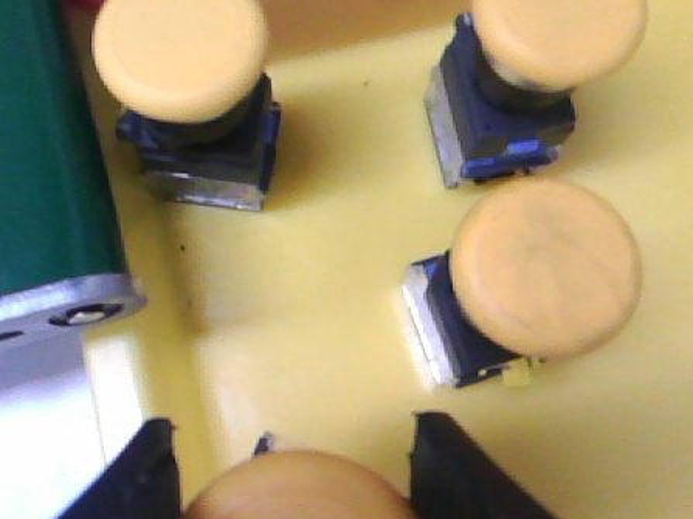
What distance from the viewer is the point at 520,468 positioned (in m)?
0.220

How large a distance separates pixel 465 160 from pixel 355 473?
0.134m

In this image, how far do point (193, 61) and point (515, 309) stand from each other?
85mm

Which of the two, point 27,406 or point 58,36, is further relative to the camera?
point 27,406

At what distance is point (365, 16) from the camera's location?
0.242 m

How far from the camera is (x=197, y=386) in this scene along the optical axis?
21.8cm

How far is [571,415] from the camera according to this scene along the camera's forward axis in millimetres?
225

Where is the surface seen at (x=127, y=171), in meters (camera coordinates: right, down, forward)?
(-0.063, -0.026, 0.218)

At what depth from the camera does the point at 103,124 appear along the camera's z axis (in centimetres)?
19.6

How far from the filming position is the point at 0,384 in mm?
217

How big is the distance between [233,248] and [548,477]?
0.112m

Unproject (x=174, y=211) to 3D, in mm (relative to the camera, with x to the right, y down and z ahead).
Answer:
(-53, -15, 232)

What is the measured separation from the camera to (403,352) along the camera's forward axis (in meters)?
0.226

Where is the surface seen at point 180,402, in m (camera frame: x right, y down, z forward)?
(-0.045, 0.039, 0.206)

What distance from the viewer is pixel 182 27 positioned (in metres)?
0.164

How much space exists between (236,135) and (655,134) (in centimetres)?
13.8

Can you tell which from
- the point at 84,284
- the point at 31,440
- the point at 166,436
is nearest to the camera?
the point at 166,436

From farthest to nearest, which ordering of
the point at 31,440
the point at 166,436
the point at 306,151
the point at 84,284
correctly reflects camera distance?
the point at 306,151
the point at 31,440
the point at 84,284
the point at 166,436

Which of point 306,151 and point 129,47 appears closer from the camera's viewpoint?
point 129,47

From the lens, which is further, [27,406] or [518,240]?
[27,406]

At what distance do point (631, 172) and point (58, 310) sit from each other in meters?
0.179

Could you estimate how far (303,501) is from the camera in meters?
0.096

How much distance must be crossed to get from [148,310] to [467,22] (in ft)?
0.379
